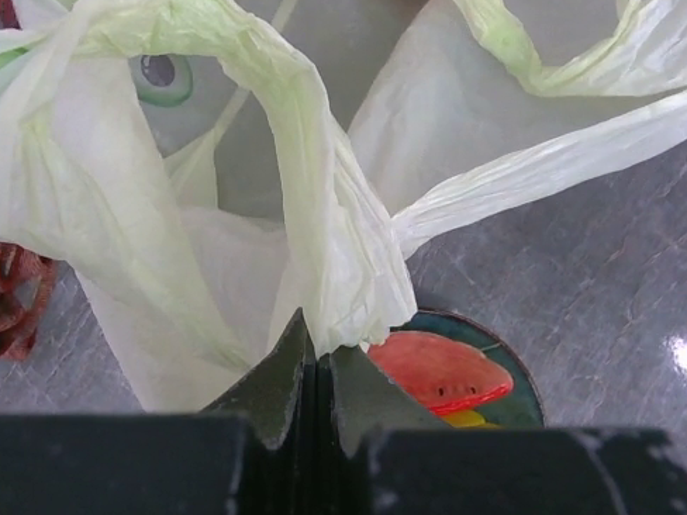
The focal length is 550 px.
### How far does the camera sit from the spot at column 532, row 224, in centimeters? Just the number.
41.3

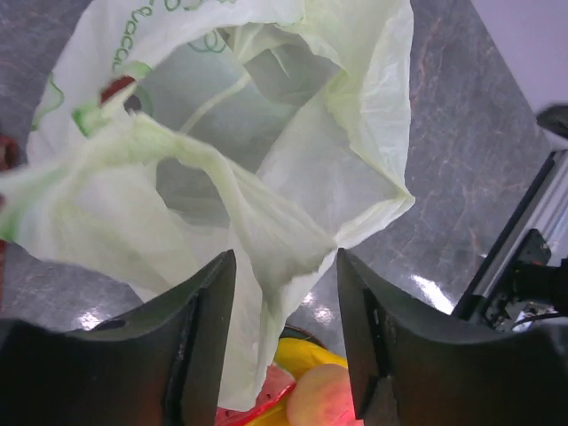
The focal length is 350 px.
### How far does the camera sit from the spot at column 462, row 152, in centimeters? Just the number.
55.3

